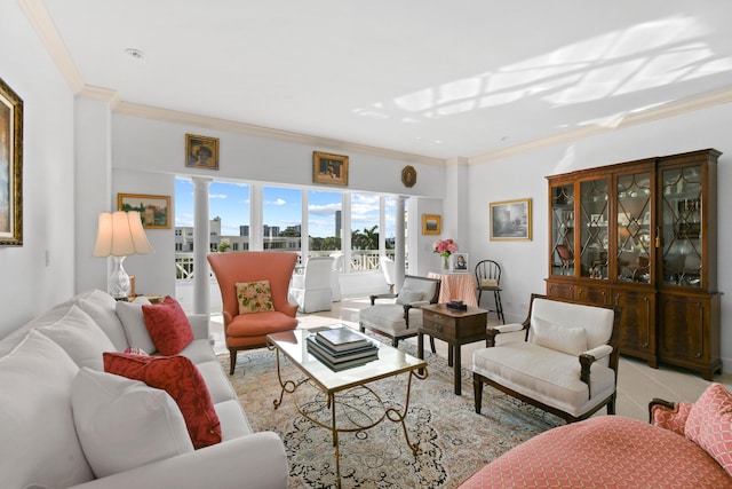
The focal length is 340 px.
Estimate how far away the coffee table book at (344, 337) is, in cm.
236.1
